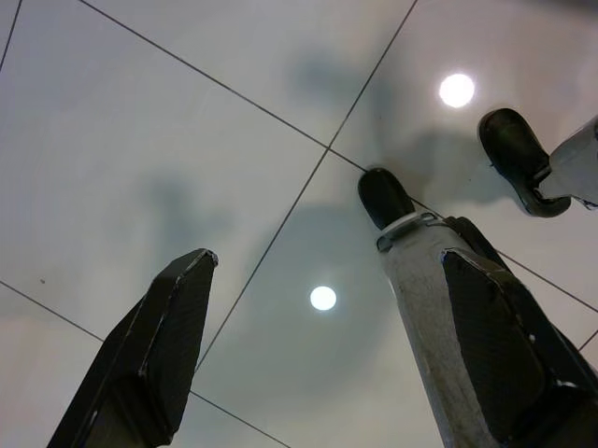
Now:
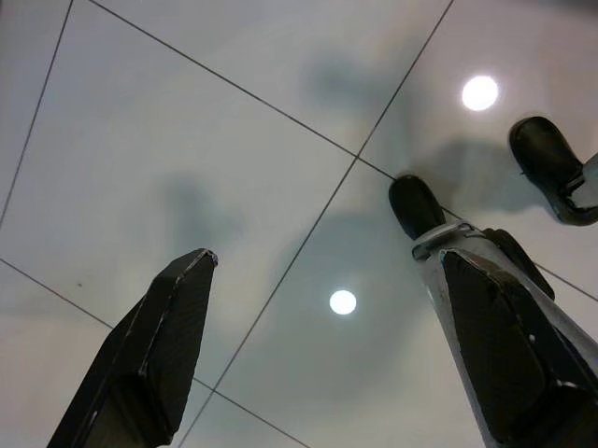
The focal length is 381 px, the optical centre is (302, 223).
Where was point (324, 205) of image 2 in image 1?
[296, 198]
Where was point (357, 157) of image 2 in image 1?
[328, 148]
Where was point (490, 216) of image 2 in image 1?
[460, 207]
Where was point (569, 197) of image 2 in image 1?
[536, 188]
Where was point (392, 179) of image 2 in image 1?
[363, 171]
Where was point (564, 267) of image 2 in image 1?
[533, 258]
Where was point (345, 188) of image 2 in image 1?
[317, 180]
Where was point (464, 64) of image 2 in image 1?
[434, 56]
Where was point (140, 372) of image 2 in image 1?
on the gripper
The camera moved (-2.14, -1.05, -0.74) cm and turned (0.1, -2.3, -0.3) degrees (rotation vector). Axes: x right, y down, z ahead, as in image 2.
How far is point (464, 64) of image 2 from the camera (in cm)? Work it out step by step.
Match in image 1: (434, 56)
Lens distortion: small
With the camera's turn undone = (434, 56) rotated by (-0.1, 2.3, 0.3) degrees = (452, 55)
Parallax in x = 452 − 464 = -12 px
Pixels from centre = 452 − 302 = 150 px
Depth = (focal length × move right − pixels from centre × move ahead) ÷ parallax = (381 × (-2.14) − 150 × (-0.74)) ÷ (-12) = (-815.34 − (-111)) ÷ (-12) = -704.34 ÷ (-12) = 58.7 cm
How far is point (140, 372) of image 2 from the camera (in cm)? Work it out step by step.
Match in image 1: it moves with the camera, so can't triangulate
Depth ≈ 6.5 cm
